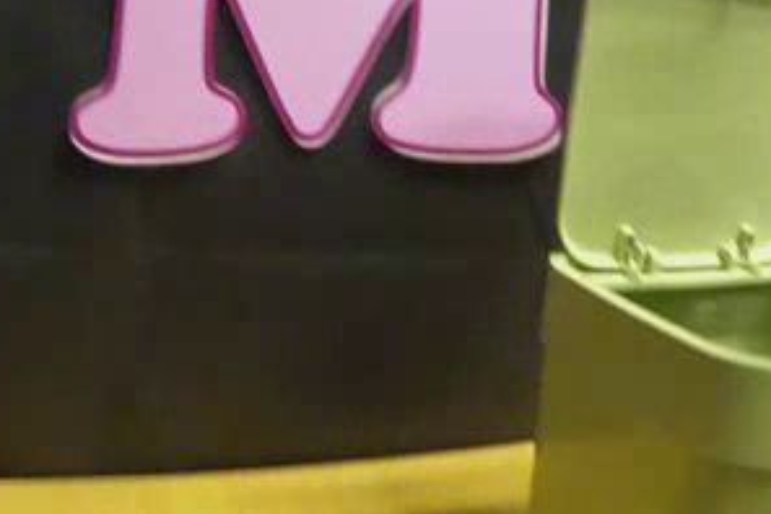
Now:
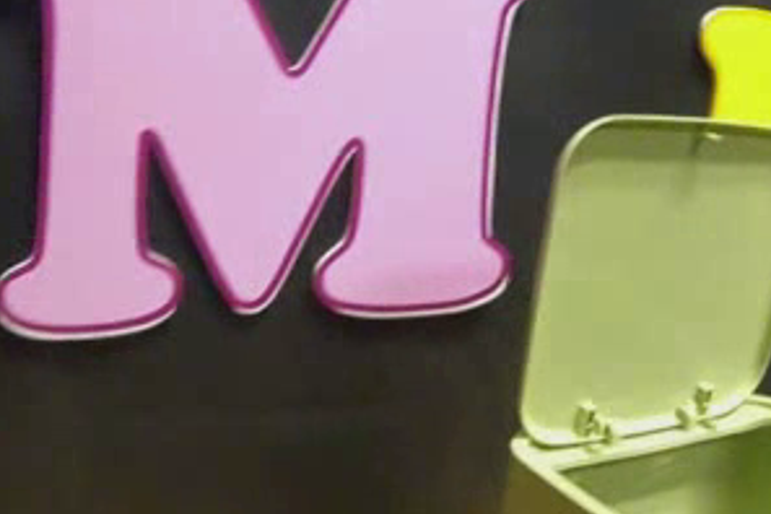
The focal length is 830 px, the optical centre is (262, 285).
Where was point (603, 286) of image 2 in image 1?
[640, 115]
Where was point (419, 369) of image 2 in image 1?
[474, 219]
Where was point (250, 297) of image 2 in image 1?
[311, 129]
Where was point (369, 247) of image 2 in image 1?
[426, 89]
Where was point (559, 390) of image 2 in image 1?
[598, 214]
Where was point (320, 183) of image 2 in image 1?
[377, 26]
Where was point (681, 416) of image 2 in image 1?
[723, 257]
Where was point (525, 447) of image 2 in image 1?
[565, 264]
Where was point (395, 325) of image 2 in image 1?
[451, 170]
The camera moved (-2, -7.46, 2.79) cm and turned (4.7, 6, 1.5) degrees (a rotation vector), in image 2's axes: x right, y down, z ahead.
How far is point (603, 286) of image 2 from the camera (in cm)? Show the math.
Same point in image 1: (640, 115)
Lens distortion: too large to triangulate
Depth by eye: about 40.6 cm
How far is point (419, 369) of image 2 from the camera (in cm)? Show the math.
Same point in image 1: (474, 219)
Lens distortion: too large to triangulate
Depth by eye: about 59.5 cm
